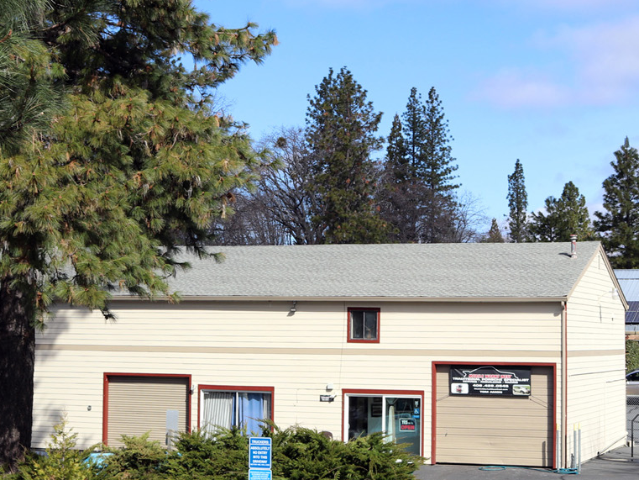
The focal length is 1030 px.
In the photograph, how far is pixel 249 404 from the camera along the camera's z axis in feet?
105

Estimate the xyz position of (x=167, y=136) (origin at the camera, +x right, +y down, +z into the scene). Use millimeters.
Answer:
(-2614, -1783, 17804)

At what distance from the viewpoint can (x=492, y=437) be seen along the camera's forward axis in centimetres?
3011

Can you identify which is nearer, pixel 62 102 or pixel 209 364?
pixel 62 102

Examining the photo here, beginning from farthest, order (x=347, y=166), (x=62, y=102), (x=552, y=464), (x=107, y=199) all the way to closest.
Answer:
(x=347, y=166) → (x=552, y=464) → (x=107, y=199) → (x=62, y=102)

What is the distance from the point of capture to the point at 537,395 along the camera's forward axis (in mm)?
29734

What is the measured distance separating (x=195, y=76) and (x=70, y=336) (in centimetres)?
1607

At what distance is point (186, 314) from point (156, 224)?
14.5m

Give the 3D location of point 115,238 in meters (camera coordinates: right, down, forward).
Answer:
(-3.43, -0.04, 17.56)

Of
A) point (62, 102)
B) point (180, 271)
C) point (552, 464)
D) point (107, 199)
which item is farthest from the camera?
point (180, 271)

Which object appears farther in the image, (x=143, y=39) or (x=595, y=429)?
(x=595, y=429)

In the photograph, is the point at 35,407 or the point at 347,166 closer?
the point at 35,407

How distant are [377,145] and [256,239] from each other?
11503 mm

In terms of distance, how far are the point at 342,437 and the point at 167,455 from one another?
13247mm

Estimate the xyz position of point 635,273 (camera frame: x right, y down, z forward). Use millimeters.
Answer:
(20098, 2139, 65208)

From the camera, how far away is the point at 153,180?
57.7 feet

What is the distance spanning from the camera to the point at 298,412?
3156cm

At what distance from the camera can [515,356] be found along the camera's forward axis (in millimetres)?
29882

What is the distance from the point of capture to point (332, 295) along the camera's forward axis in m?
31.4

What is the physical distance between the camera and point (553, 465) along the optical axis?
29378mm

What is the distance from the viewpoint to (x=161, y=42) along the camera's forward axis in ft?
61.6

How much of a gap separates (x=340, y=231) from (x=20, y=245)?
45699 millimetres

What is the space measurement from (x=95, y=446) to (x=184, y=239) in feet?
23.8
